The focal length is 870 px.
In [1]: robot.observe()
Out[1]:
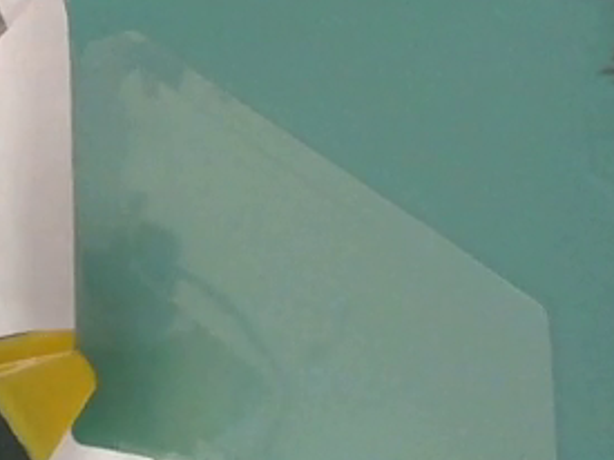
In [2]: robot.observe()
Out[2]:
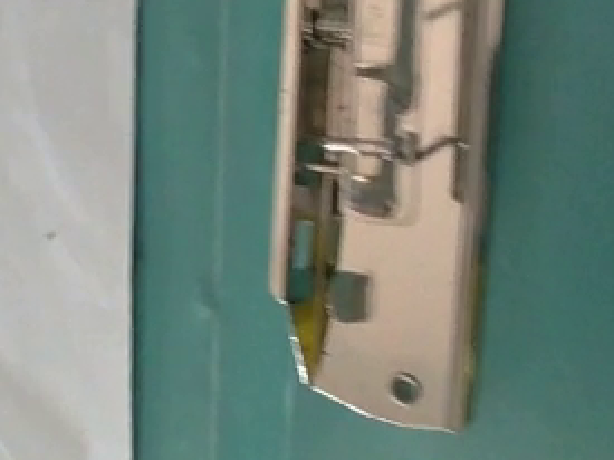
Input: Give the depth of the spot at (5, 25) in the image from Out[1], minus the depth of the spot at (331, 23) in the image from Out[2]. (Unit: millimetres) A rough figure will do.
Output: 363
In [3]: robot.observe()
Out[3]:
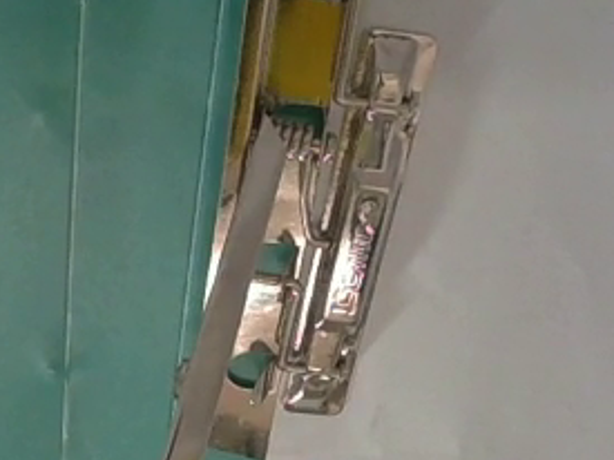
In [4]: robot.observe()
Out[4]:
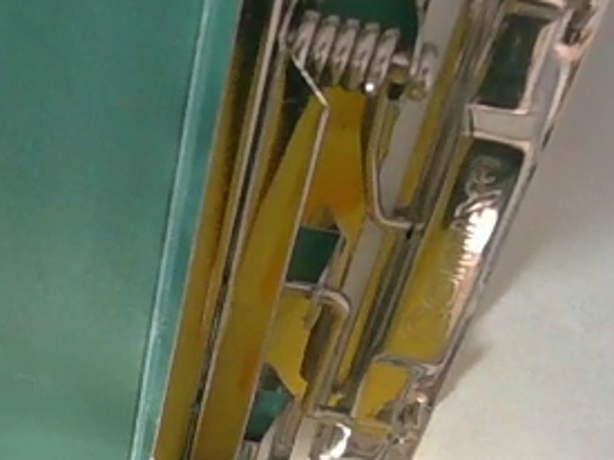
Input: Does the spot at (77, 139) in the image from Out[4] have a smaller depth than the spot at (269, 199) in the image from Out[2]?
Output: Yes
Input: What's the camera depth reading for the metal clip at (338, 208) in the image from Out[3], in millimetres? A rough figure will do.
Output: 142
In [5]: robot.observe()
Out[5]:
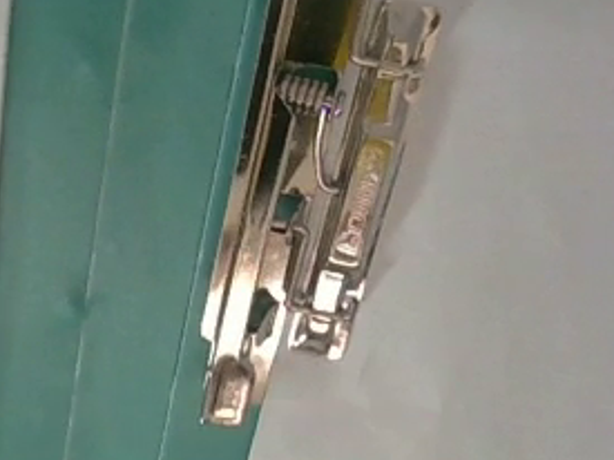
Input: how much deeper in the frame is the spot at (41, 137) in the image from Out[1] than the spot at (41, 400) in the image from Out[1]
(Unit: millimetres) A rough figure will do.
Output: 192
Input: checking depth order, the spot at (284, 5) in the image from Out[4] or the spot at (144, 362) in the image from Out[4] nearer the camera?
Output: spot at (284, 5) in the image from Out[4]
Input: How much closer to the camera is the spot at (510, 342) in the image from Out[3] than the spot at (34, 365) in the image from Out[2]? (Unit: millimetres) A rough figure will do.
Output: 45
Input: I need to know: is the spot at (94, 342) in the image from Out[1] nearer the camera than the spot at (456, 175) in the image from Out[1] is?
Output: No
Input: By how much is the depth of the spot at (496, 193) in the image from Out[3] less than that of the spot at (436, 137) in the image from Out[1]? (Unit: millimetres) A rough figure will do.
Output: 108
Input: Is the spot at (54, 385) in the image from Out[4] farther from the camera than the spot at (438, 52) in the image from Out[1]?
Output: No
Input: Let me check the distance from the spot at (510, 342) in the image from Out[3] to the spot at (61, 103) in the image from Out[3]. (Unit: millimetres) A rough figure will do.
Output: 88
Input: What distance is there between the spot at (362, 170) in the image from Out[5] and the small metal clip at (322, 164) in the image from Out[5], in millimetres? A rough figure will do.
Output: 8
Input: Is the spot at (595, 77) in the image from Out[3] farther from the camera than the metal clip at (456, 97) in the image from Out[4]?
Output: Yes
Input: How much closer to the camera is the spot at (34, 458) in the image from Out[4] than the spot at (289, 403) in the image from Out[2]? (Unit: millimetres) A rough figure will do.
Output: 73
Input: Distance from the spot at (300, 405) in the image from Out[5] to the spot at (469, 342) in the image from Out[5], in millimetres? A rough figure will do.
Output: 37
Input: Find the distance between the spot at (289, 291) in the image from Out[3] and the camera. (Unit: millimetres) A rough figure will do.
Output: 148
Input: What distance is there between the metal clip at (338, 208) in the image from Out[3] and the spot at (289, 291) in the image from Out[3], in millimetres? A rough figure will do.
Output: 17
